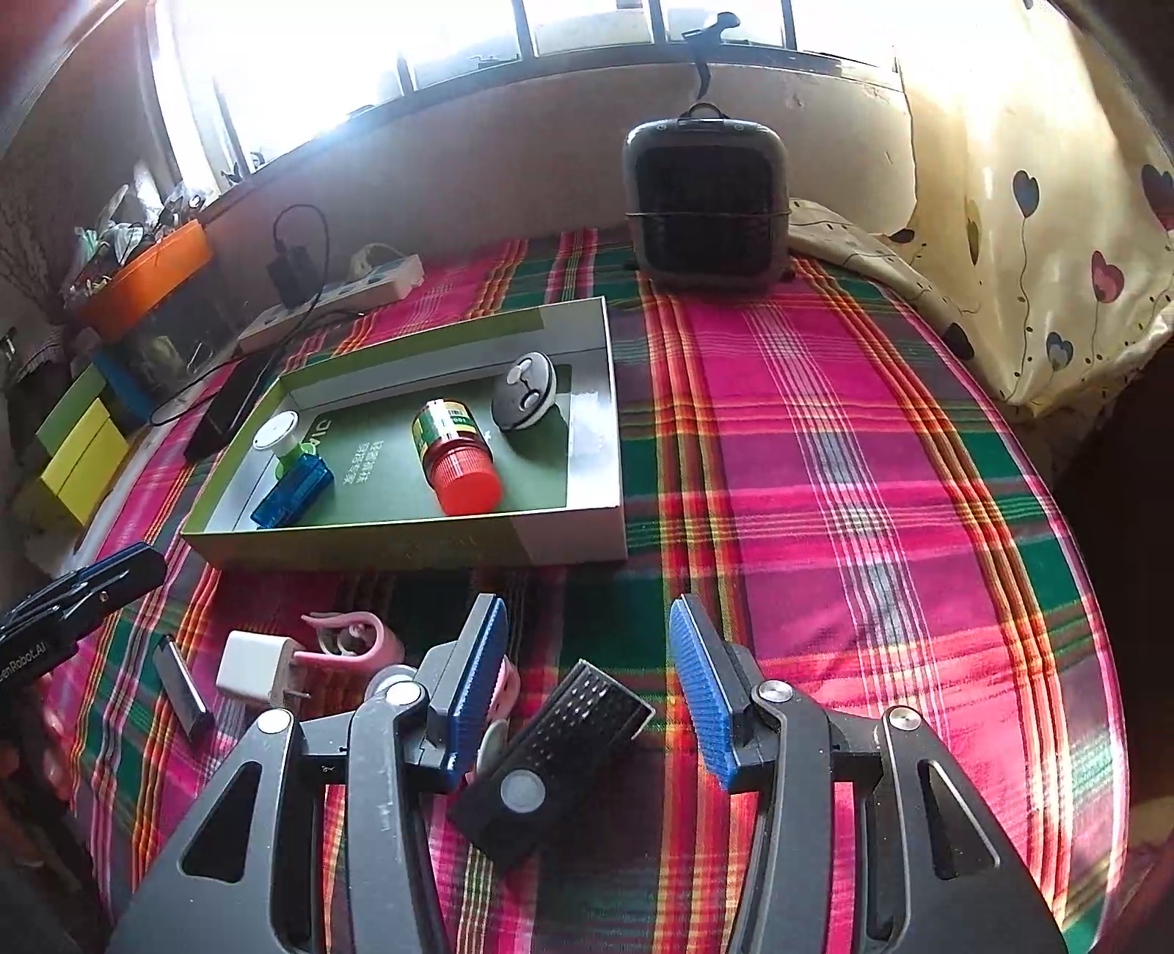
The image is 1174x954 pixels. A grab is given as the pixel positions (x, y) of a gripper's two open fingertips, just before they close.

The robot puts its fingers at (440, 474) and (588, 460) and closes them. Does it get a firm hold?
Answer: No

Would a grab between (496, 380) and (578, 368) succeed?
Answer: No

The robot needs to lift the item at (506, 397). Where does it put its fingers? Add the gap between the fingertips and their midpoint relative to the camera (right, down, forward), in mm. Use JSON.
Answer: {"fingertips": [[475, 425], [580, 392]], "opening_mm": 58, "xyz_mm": [-30, -44, 233]}

